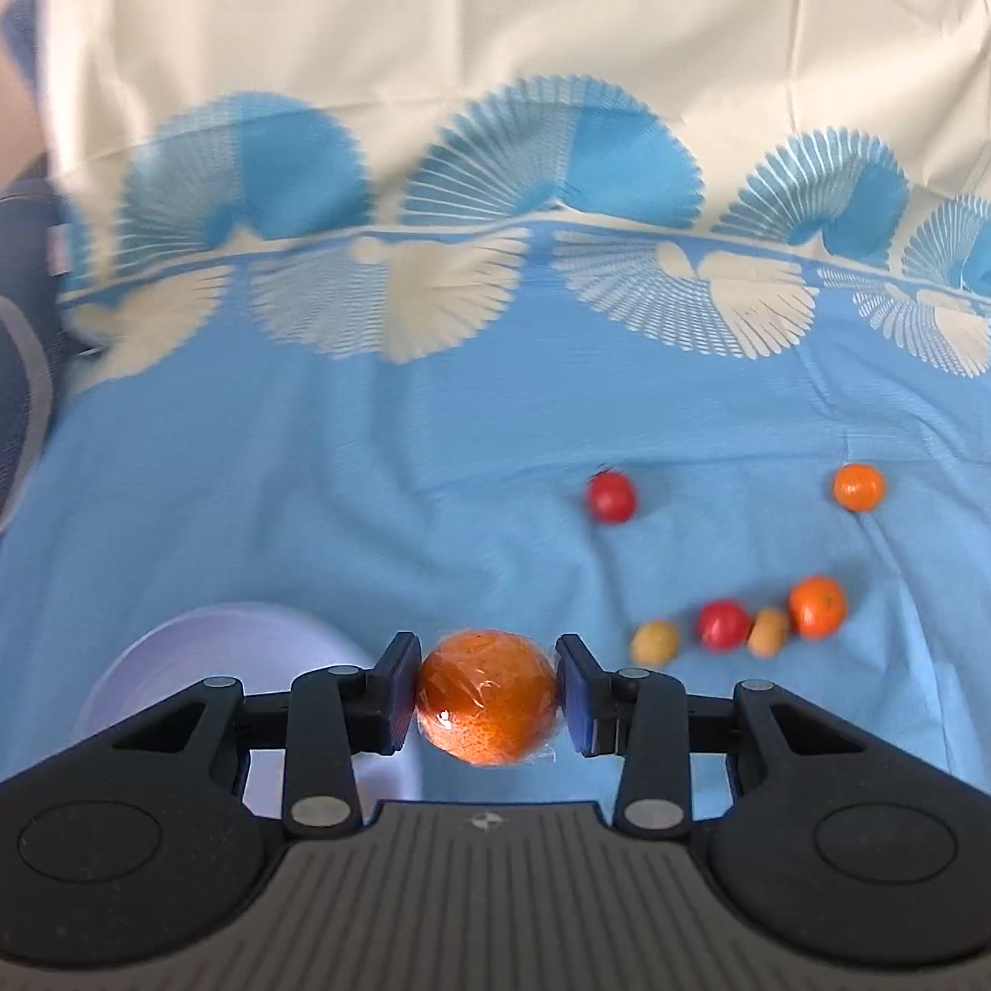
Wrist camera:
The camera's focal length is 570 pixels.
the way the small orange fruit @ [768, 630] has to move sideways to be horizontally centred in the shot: left.
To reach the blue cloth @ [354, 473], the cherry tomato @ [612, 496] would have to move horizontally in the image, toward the left.
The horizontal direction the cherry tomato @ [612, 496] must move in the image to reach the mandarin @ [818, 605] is right.
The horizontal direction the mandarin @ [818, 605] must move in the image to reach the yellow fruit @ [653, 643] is left.
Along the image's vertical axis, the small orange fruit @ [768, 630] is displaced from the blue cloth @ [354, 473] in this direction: down.
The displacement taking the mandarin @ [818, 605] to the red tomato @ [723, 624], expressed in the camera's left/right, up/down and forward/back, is 6.1 centimeters left, 0.8 centimeters down and 0.3 centimeters forward.
